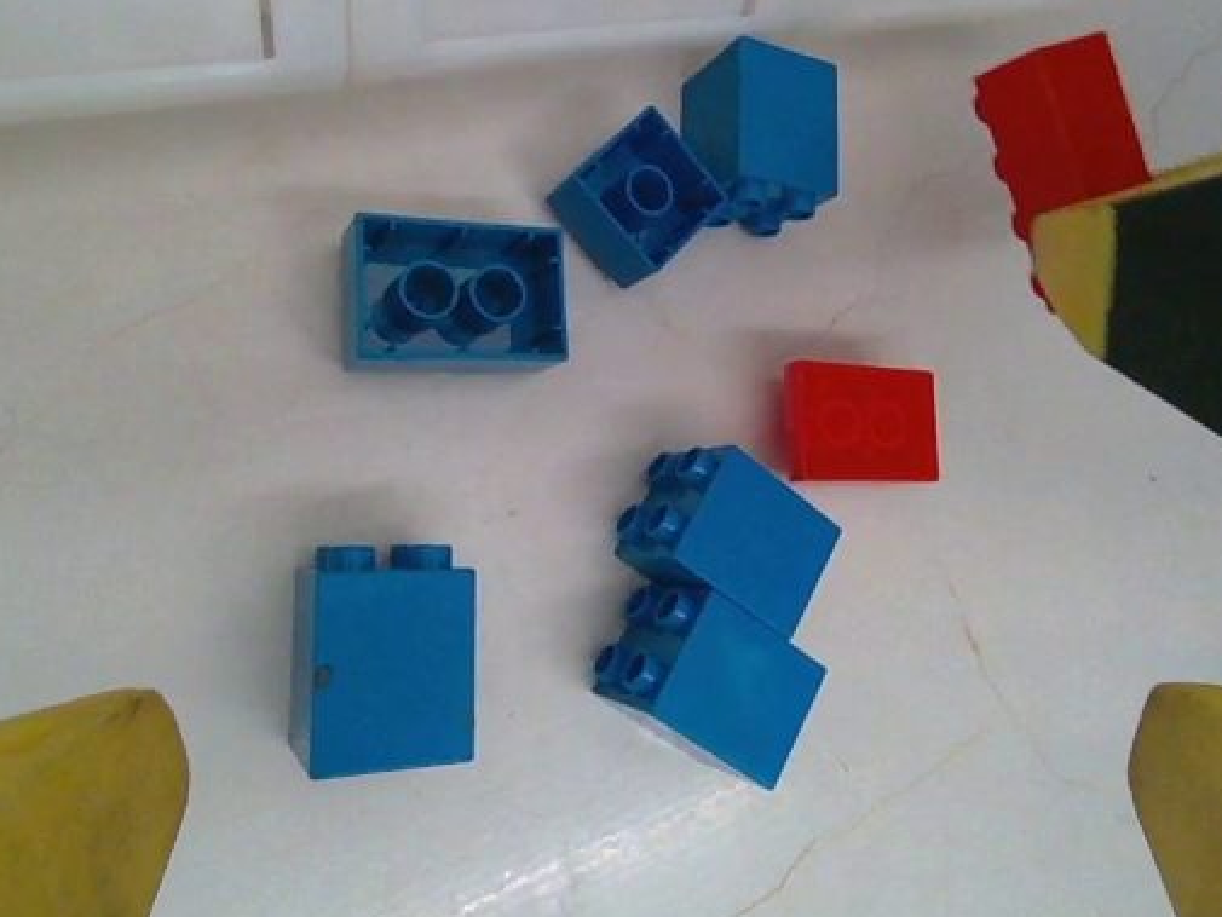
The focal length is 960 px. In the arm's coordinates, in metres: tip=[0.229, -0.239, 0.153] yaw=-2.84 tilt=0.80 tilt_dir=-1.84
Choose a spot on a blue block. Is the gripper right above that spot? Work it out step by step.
Blue block: at (383, 632)
Where the gripper would land: (392, 657)
Error right in the image ~ -0.002 m
Error up in the image ~ 0.005 m
Image right, in the arm's axes = (cos(yaw), sin(yaw)) = (cos(-2.84), sin(-2.84)) = (-0.955, -0.297)
Image up, in the arm's axes = (-sin(yaw), cos(yaw)) = (0.297, -0.955)
Move = error right * image right + error up * image up = -0.002 * (-0.955, -0.297) + 0.005 * (0.297, -0.955) = (0.003, -0.004) m
Target = tip + move = (0.229, -0.239) + (0.003, -0.004) = (0.232, -0.243) m
Distance to move = sqrt(0.003**2 + (-0.004)**2) = 0.005 m
Lined up (within 0.02 m)? 0.005 < 0.02, so yes
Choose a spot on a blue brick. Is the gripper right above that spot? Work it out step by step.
Blue brick: at (695, 664)
Where the gripper would land: (392, 657)
Error right in the image ~ 0.069 m
Error up in the image ~ -0.005 m
Image right, in the arm's axes = (cos(yaw), sin(yaw)) = (cos(-2.84), sin(-2.84)) = (-0.955, -0.297)
Image up, in the arm's axes = (-sin(yaw), cos(yaw)) = (0.297, -0.955)
Move = error right * image right + error up * image up = 0.069 * (-0.955, -0.297) + (-0.005) * (0.297, -0.955) = (-0.067, -0.016) m
Target = tip + move = (0.229, -0.239) + (-0.067, -0.016) = (0.162, -0.255) m
Distance to move = sqrt((-0.067)**2 + (-0.016)**2) = 0.069 m
Lined up (within 0.02 m)? 0.069 >= 0.02, so no
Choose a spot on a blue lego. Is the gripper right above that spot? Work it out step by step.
Blue lego: at (761, 107)
Where the gripper would land: (392, 657)
Error right in the image ~ 0.088 m
Error up in the image ~ 0.133 m
Image right, in the arm's axes = (cos(yaw), sin(yaw)) = (cos(-2.84), sin(-2.84)) = (-0.955, -0.297)
Image up, in the arm's axes = (-sin(yaw), cos(yaw)) = (0.297, -0.955)
Move = error right * image right + error up * image up = 0.088 * (-0.955, -0.297) + 0.133 * (0.297, -0.955) = (-0.045, -0.153) m
Target = tip + move = (0.229, -0.239) + (-0.045, -0.153) = (0.184, -0.392) m
Distance to move = sqrt((-0.045)**2 + (-0.153)**2) = 0.159 m
Lined up (within 0.02 m)? 0.159 >= 0.02, so no
